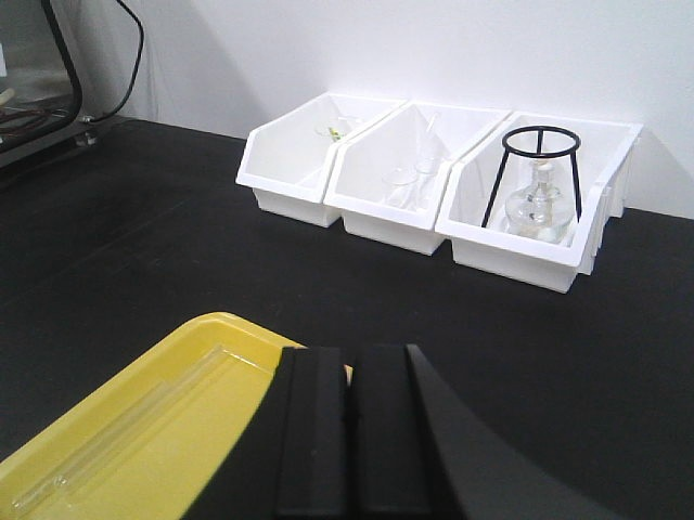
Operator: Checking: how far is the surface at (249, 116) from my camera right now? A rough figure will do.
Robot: 1.05 m
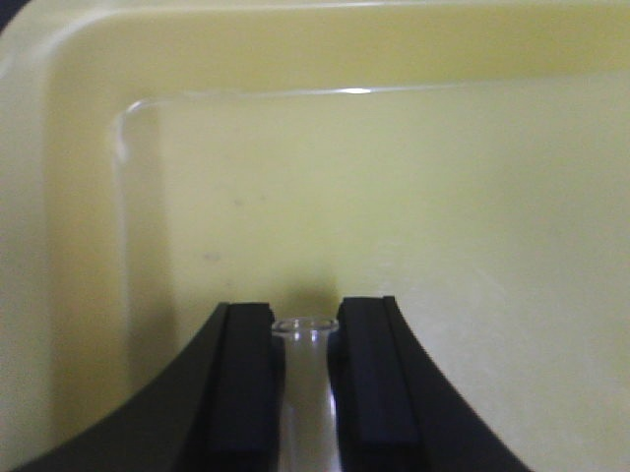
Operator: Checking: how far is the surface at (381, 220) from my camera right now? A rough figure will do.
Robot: 0.17 m
